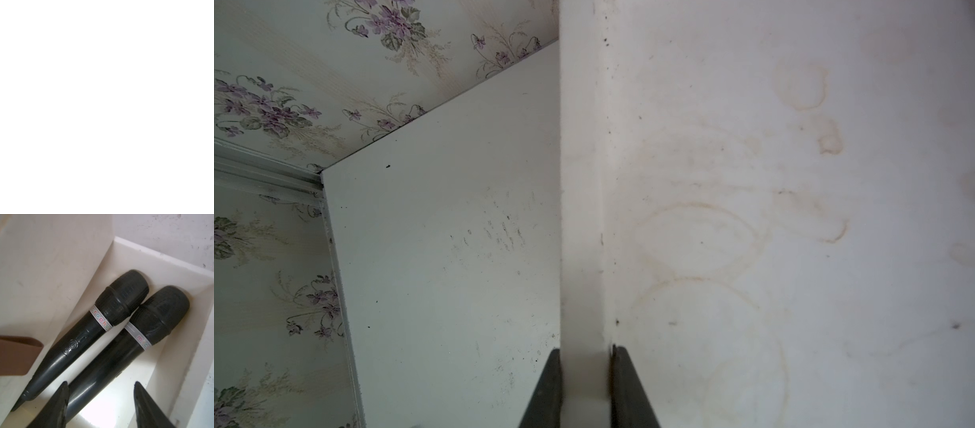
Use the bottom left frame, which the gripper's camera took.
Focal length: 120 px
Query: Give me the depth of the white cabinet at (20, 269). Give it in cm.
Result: 6.1cm, roughly.
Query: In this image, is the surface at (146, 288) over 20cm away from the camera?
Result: No.
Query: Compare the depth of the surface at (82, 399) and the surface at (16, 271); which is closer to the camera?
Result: The surface at (16, 271) is closer.
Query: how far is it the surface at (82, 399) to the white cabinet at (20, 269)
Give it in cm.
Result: Roughly 14.0cm.
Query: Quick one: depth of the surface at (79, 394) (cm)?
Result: 14.2cm, roughly.
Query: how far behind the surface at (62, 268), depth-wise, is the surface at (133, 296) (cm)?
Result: By about 5.8cm.
